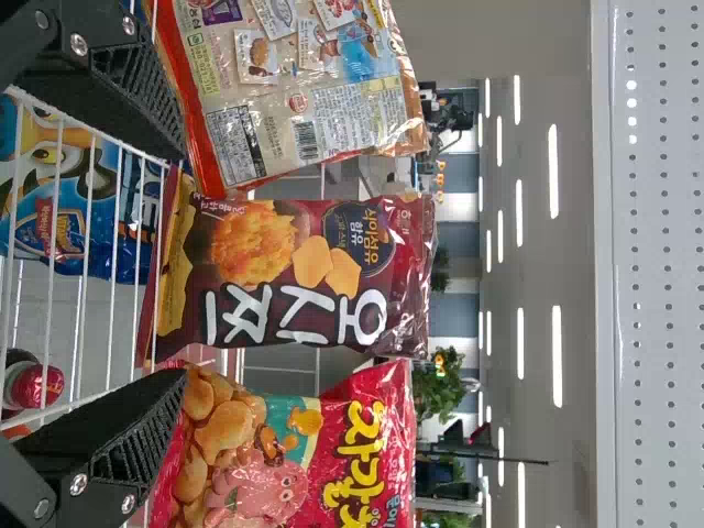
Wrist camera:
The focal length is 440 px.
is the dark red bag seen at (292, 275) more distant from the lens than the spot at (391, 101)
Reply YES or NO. NO
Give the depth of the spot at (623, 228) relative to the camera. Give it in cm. 36.2
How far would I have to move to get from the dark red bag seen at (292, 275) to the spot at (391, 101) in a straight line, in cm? 18.5
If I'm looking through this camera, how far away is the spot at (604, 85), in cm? 37.1
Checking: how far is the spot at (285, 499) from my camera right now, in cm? 32.9
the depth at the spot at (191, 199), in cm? 32.6
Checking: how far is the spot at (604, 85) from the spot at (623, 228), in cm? 12.5
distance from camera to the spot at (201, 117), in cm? 34.0
